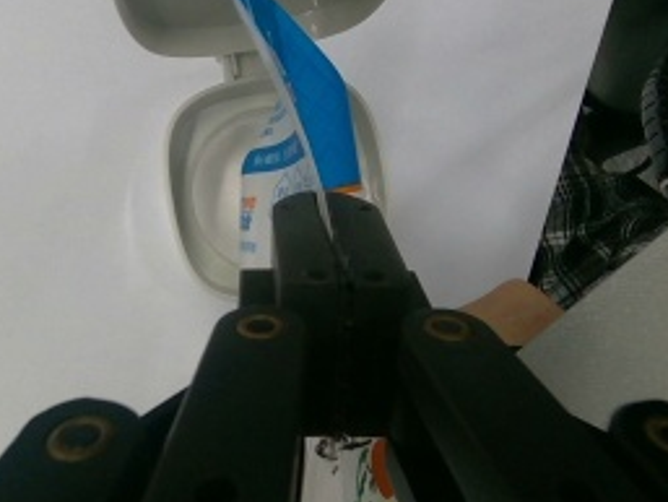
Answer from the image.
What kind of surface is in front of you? A plain white tabletop or sheet
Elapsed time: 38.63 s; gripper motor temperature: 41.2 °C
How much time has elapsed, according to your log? 38.63 s
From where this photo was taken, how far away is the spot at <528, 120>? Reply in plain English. Estimated at 12.6 in.
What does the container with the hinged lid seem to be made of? Light-coloured plastic
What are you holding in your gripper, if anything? I'm gripping a blue and white packet with printing on it.
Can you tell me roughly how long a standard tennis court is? A standard tennis court is about 23.8 metres (78 feet) long.
